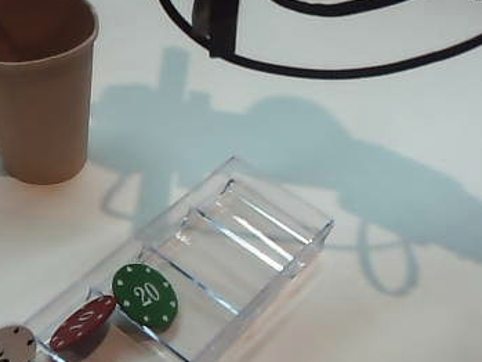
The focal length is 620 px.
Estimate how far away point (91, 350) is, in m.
0.316
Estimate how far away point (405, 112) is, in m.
0.467
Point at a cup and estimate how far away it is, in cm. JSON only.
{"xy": [28, 76], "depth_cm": 31.1}
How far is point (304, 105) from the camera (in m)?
0.458
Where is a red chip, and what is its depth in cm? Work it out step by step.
Position in the image: (82, 326)
Opposite edges: (53, 347), (115, 299)
Apparent size = sqrt((115 - 53)^2 + (347 - 299)^2) = 78 px
Actual size ≈ 3.7 cm
Distance from the camera = focal length * actual size / apparent size = 620 * 3.7 / 78 = 29.4 cm
